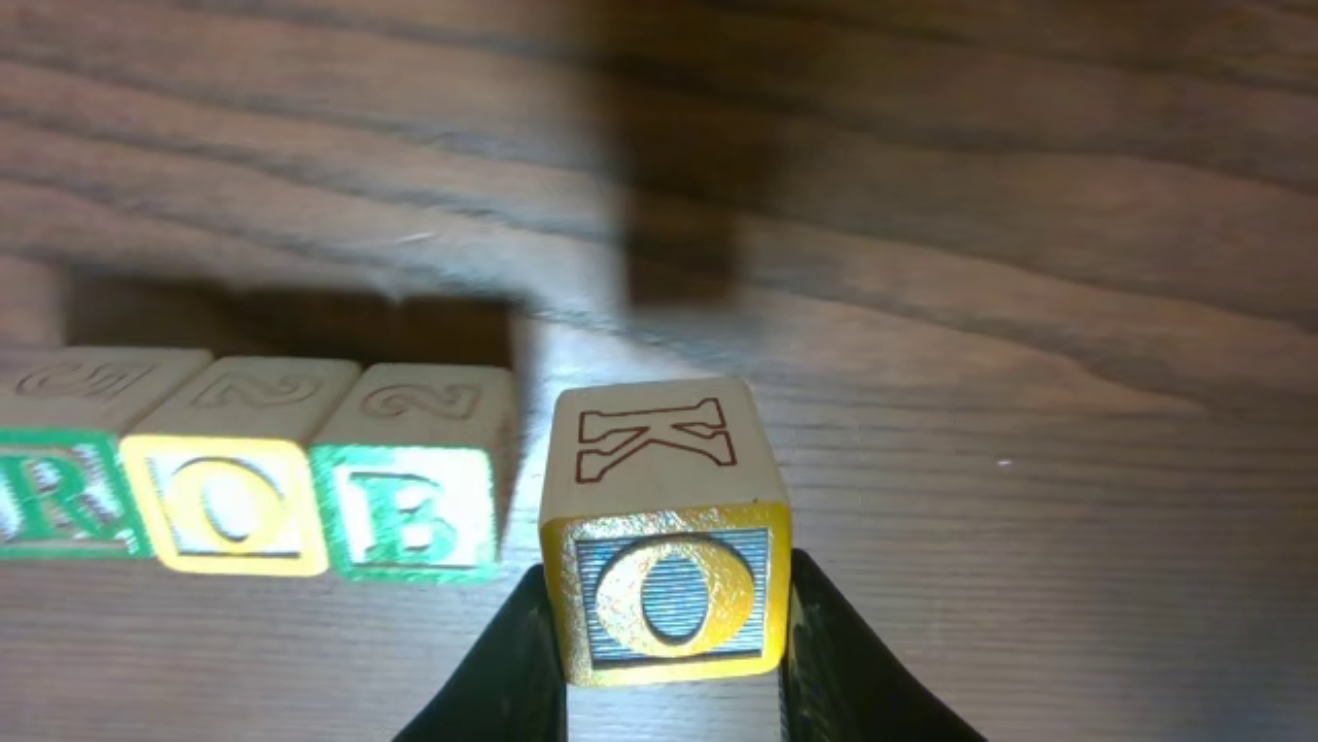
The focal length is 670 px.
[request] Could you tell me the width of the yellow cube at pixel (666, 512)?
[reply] 3.0 centimetres.
